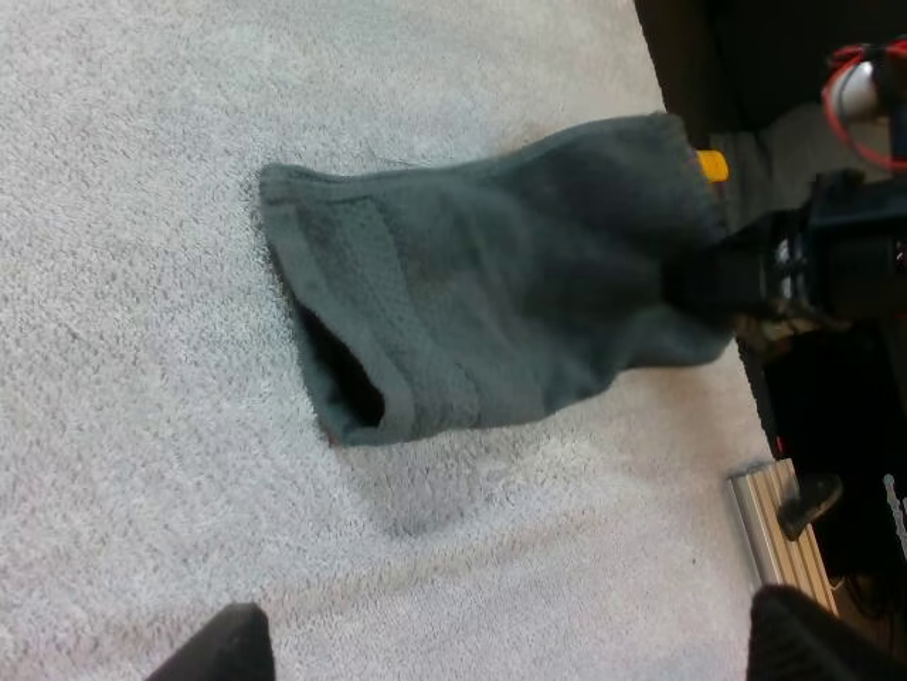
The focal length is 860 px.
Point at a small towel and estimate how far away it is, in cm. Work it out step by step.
Location: (483, 294)
Edge pixels: (485, 161), (520, 421)
Span in pixels = √((520 - 485)² + (421 - 161)²) = 262 px
True span ≈ 13.8 cm
Depth = focal length · true span / span in pixels = 860 · 13.8 / 262 = 45.3 cm
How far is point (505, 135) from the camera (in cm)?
49.9
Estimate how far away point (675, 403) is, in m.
0.57
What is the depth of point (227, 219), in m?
0.34
